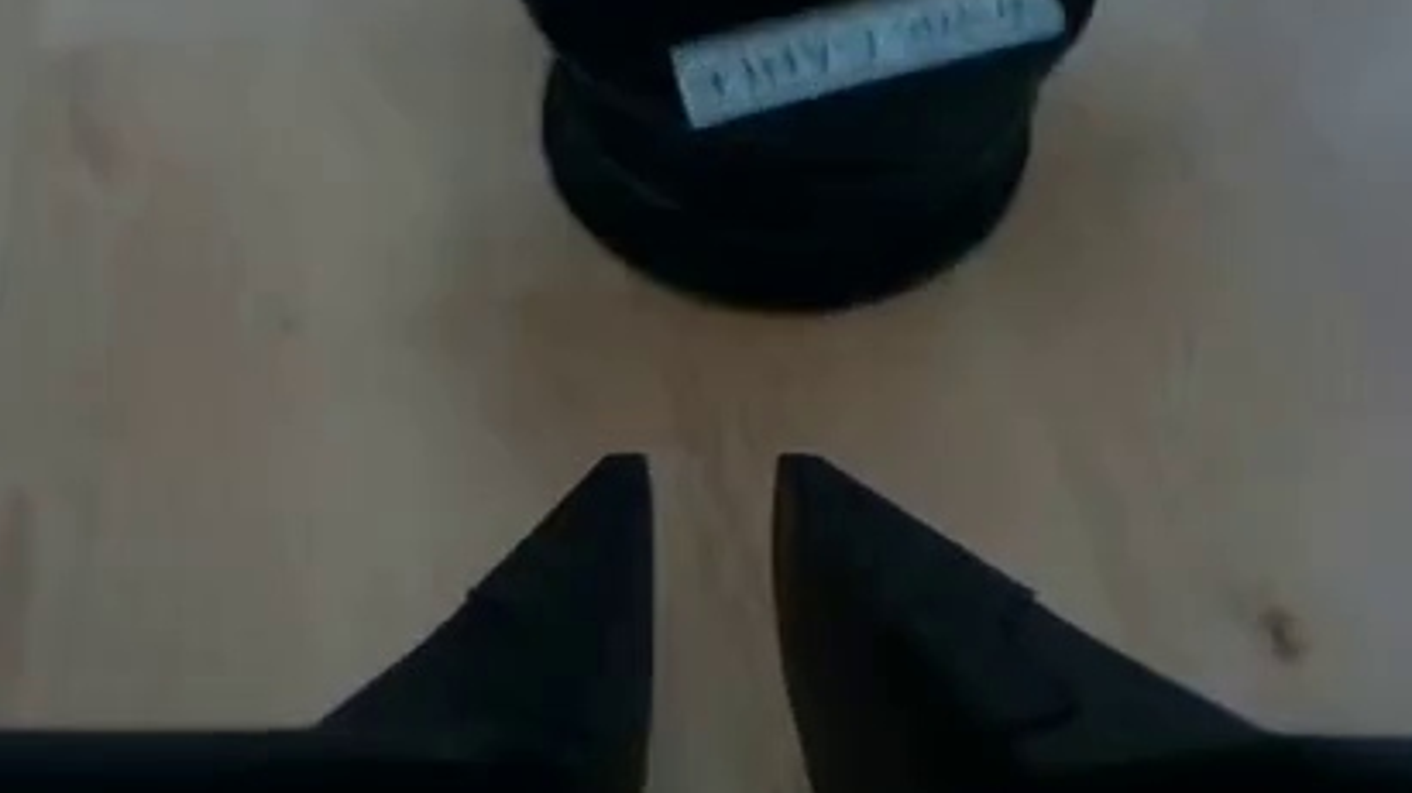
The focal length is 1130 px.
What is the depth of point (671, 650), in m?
0.12
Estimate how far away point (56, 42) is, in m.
0.17
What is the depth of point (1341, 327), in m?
0.14
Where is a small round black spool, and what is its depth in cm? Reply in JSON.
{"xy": [798, 207], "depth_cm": 12.9}
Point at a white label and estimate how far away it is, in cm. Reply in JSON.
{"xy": [929, 25], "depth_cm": 12.3}
